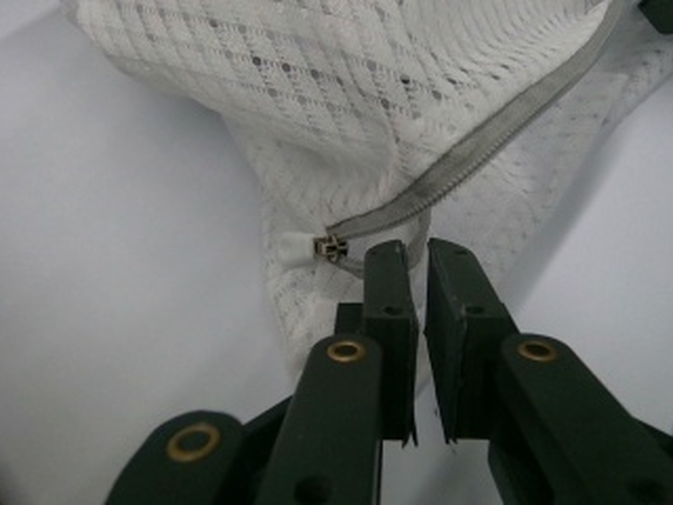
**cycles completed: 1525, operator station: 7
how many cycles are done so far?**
1525 cycles have been completed.

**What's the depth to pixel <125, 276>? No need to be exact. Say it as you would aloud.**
one hundred fifty-eight millimetres

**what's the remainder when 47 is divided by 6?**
The remainder is 5, since 6 times 7 is 42.

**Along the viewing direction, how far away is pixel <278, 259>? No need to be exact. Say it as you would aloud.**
one hundred thirty-four millimetres

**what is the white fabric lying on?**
A plain white surface

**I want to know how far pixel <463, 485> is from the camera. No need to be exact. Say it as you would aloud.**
one hundred three millimetres

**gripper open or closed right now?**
Slightly open, nearly closed

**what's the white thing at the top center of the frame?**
It's a white mesh fabric item with small holes in it.

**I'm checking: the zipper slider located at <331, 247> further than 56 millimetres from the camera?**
yes

